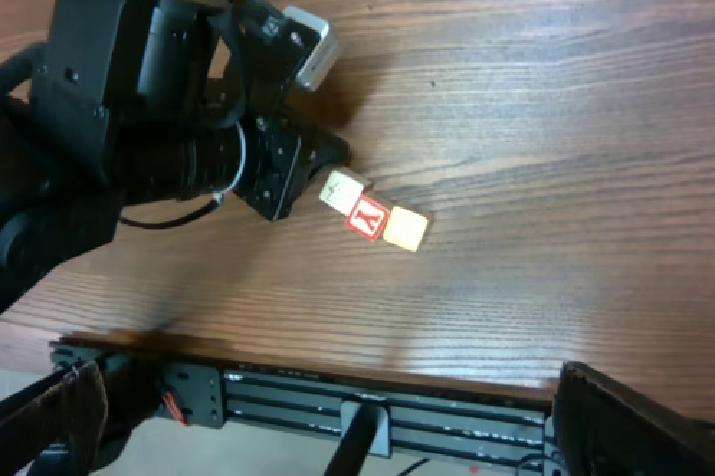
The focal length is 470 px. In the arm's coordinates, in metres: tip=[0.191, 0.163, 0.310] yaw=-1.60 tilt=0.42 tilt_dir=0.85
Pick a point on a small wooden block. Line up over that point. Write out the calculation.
Small wooden block: pixel (406, 229)
Going straight down, the gripper lands at: (453, 199)
Error right in the picture ~ -0.033 m
Error up in the picture ~ -0.022 m
Picture right, in the arm's axes = (cos(yaw), sin(yaw)) = (cos(-1.60), sin(-1.60)) = (-0.029, -1.000)
Picture up, in the arm's axes = (-sin(yaw), cos(yaw)) = (1.000, -0.029)
Move = error right * picture right + error up * picture up = -0.033 * (-0.029, -1.000) + (-0.022) * (1.000, -0.029) = (-0.021, 0.034) m
Goal = tip + move = (0.191, 0.163) + (-0.021, 0.034) = (0.170, 0.197) m
Distance to move = sqrt((-0.021)**2 + 0.034**2) = 0.040 m
Already lined up (within 0.02 m)? 0.040 >= 0.02, so no
